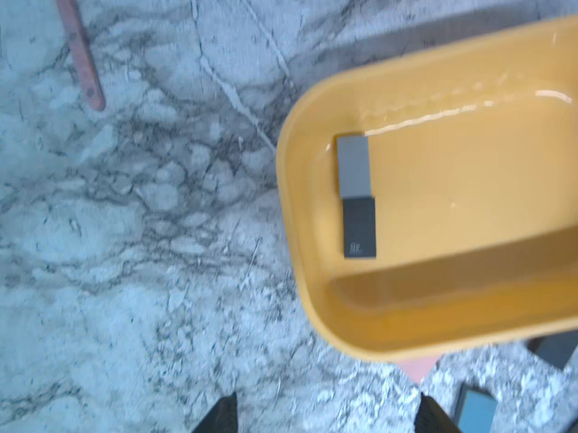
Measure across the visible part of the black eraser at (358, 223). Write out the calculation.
Real size ≈ 4.3 cm
Endpoints: (358, 198), (360, 257)
Size in pixels = √((360 − 358)² + (257 − 198)²) = 59 px
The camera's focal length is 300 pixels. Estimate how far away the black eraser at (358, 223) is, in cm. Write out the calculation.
Depth = focal length × real size ÷ size in pixels = 300 × 4.3 ÷ 59 = 21.9 cm
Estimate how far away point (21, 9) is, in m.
0.261
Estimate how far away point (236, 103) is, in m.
0.249
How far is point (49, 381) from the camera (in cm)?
26.1
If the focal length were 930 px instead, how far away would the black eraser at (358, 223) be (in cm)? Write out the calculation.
Depth = focal length × real size ÷ size in pixels = 930 × 4.3 ÷ 59 = 67.8 cm
